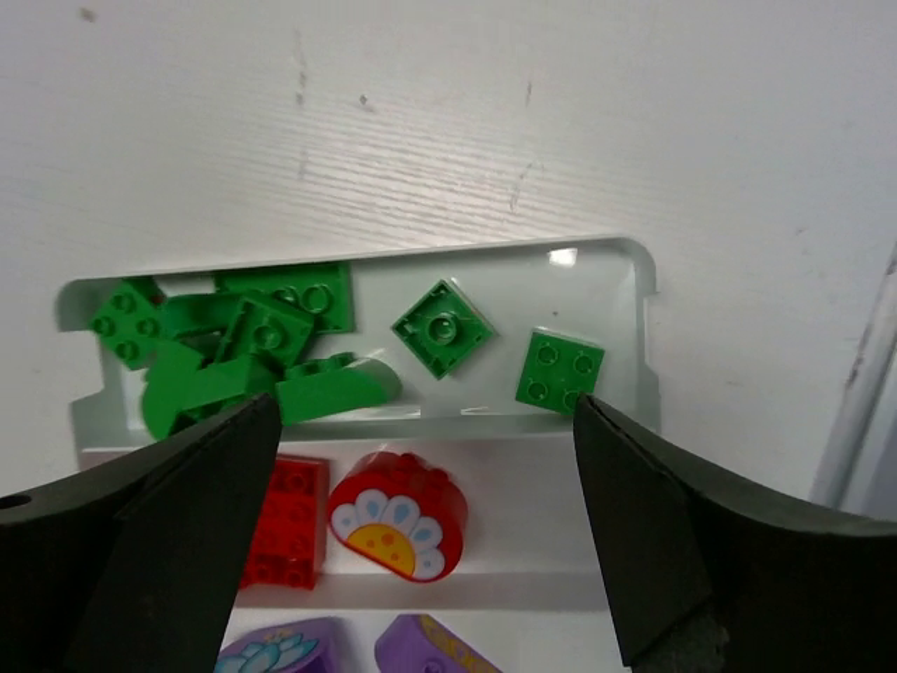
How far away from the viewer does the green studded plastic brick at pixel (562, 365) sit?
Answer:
approximately 244 mm
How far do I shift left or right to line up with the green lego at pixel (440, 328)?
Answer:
right by 2 mm
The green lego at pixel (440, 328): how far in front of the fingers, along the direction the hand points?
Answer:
approximately 77 mm
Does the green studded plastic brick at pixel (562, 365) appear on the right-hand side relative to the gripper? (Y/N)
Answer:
Y
